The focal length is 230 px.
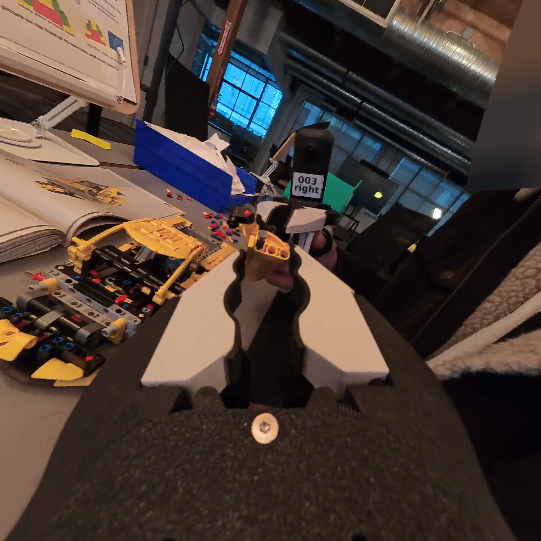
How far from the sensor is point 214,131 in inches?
192.15

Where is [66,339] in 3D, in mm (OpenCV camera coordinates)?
(-138, 47, 154)

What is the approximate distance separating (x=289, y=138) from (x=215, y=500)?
1.62 m

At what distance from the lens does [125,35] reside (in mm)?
417

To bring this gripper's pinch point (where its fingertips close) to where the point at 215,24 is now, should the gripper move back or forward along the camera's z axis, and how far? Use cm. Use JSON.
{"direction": "forward", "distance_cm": 438.6}

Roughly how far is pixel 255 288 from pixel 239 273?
0.26 metres

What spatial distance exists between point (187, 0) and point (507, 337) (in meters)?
5.72

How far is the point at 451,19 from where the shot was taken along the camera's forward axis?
2847mm

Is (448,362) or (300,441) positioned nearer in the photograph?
(300,441)

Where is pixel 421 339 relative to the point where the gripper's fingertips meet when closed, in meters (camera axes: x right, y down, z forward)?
(0.188, 0.100, 0.130)

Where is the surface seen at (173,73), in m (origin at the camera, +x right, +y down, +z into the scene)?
(-0.499, -1.016, 1.173)

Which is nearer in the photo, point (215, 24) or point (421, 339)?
point (421, 339)

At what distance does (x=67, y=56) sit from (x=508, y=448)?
66.6 cm

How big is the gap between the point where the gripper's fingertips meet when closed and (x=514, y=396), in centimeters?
20.4

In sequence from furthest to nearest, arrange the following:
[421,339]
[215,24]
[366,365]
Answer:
[215,24] → [421,339] → [366,365]

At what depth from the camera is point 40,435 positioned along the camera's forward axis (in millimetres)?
129

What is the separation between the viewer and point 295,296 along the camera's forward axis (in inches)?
4.39

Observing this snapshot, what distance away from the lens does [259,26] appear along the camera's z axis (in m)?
4.41

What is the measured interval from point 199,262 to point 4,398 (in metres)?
0.17

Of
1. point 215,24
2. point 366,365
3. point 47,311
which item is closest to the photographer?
point 366,365

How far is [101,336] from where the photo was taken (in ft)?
0.57

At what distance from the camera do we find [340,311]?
0.09 metres

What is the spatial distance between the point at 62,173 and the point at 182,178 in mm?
247

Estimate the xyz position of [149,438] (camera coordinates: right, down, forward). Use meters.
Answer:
(-0.026, 0.036, 0.048)

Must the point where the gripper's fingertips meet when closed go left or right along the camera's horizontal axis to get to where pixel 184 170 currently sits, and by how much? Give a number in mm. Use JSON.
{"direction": "left", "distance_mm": 213}

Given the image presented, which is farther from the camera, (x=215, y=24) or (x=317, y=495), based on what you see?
(x=215, y=24)

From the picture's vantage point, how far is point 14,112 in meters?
1.92
